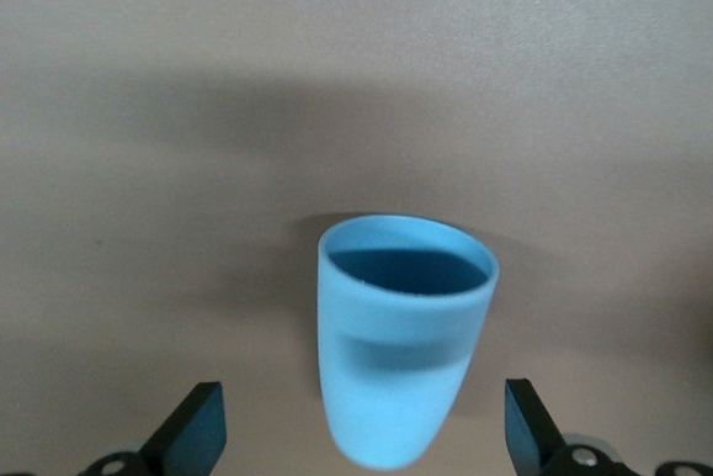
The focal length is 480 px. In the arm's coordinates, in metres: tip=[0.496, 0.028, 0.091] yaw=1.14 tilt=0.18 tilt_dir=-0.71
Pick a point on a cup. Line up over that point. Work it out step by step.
Cup: pixel (400, 350)
Going straight down, the gripper lands at: (373, 339)
Error right in the image ≈ 0.011 m
Error up in the image ≈ -0.005 m
Image right, in the arm's axes = (cos(yaw), sin(yaw)) = (cos(1.14), sin(1.14)) = (0.418, 0.909)
Image up, in the arm's axes = (-sin(yaw), cos(yaw)) = (-0.909, 0.418)
Move = error right × image right + error up × image up = 0.011 × (0.418, 0.909) + (-0.005) × (-0.909, 0.418) = (0.009, 0.008) m
New position = tip + move = (0.496, 0.028) + (0.009, 0.008) = (0.505, 0.036) m
Distance to move = √(0.009² + 0.008²) = 0.012 m
Lined up before moving (within 0.02 m)? 0.012 < 0.02, so yes
